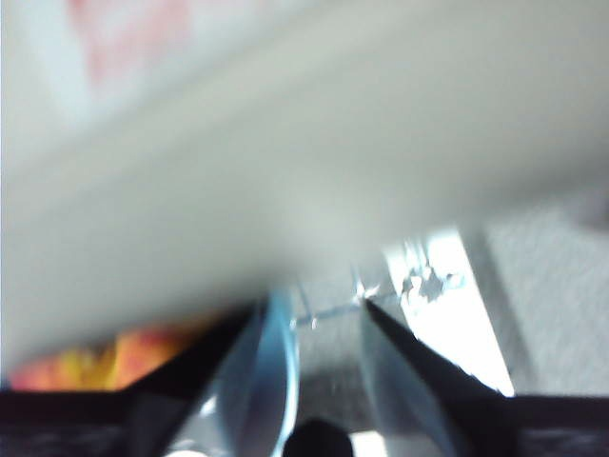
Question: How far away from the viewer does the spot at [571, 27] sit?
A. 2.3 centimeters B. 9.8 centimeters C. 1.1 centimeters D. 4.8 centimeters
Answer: B

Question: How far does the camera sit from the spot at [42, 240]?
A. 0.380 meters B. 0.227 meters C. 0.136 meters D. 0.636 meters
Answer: C

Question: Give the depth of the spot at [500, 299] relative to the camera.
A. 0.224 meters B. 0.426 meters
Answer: A

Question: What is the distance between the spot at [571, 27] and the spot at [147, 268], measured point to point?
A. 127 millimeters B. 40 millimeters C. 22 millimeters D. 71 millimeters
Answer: A

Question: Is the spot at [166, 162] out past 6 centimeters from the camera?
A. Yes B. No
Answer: A

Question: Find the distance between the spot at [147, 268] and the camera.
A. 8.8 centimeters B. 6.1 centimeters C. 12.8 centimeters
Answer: C

